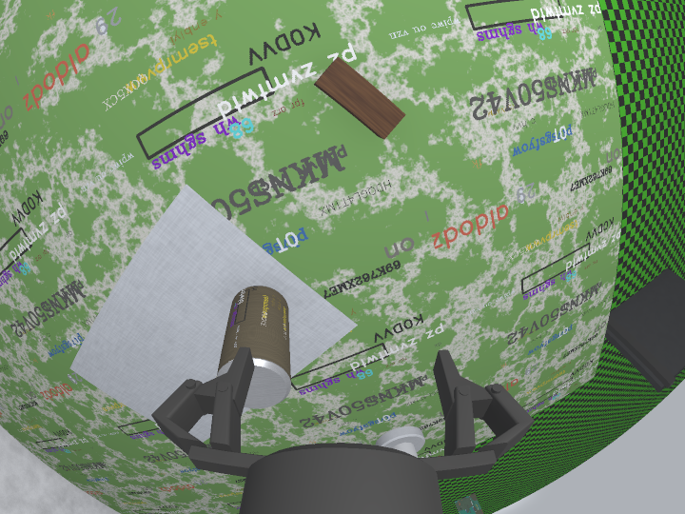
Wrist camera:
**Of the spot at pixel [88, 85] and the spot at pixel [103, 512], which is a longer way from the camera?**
the spot at pixel [103, 512]

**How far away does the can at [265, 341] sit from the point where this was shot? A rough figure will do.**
I'd say 28 cm.

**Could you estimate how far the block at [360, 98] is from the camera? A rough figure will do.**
About 27 cm.

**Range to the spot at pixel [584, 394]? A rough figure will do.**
About 193 cm from the camera.

